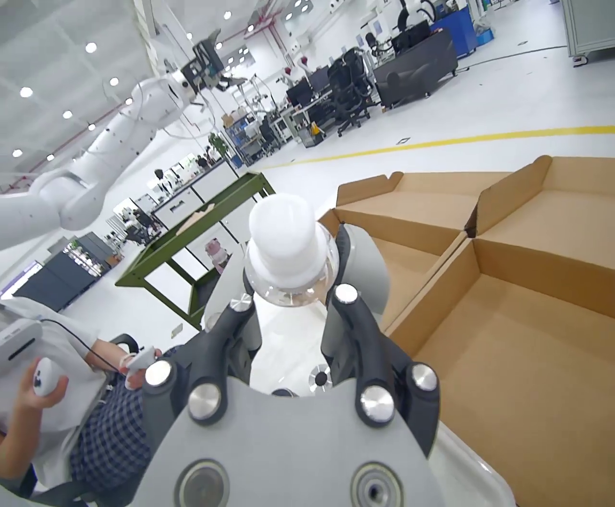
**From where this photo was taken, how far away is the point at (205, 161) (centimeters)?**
~600 centimetres

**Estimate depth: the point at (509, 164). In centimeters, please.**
~128 centimetres

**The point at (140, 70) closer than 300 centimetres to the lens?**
No

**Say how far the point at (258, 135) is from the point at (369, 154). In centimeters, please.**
~443 centimetres

